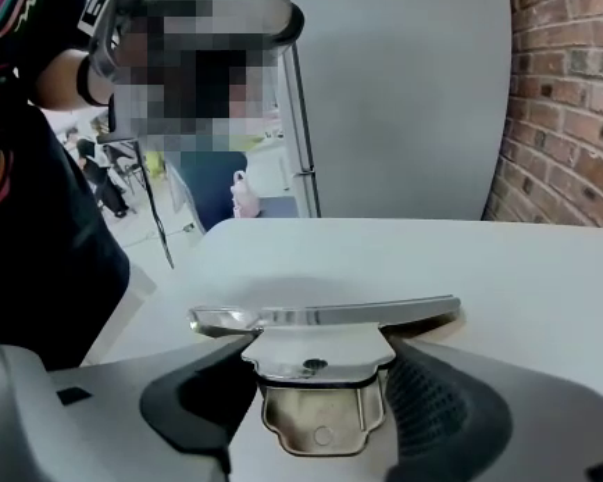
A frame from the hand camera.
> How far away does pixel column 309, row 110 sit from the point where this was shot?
46.4 centimetres from the camera.
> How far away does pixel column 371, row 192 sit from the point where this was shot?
55.7 centimetres from the camera.
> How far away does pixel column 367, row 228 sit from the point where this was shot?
21.0 centimetres from the camera.
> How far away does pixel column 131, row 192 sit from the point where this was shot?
251.2 centimetres from the camera.
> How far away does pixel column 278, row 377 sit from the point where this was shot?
8.1 centimetres from the camera.
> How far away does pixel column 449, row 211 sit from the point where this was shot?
52.8 centimetres from the camera.
